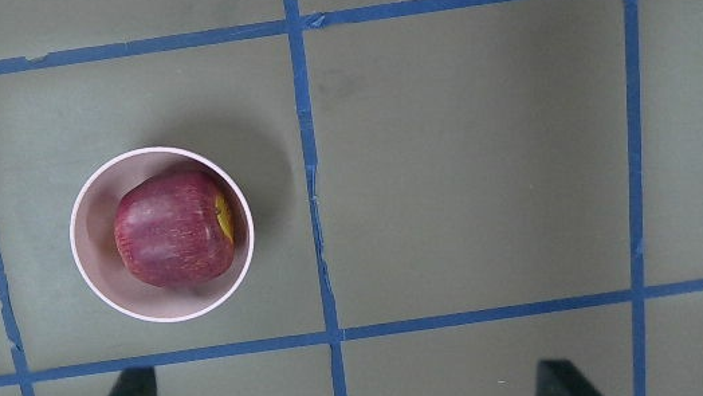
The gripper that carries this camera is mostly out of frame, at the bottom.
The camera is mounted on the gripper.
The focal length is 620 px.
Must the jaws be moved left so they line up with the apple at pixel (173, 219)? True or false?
true
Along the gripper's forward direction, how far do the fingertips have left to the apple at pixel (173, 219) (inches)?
9.1 in
